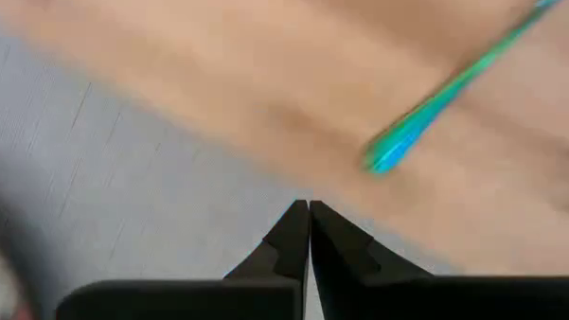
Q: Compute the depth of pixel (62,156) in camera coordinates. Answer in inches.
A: I'd estimate 7.5 inches.
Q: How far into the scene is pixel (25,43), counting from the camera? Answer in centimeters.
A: 18.2 centimeters or so.
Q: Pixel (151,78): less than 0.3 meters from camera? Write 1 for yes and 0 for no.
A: 1
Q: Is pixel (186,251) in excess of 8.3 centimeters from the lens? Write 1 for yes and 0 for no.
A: 1
